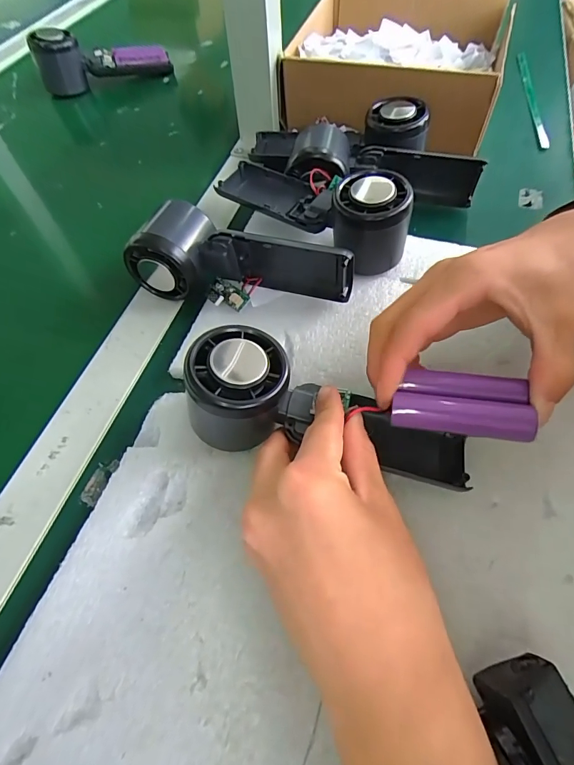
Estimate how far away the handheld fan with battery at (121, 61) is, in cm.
50.7
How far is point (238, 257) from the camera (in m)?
0.27
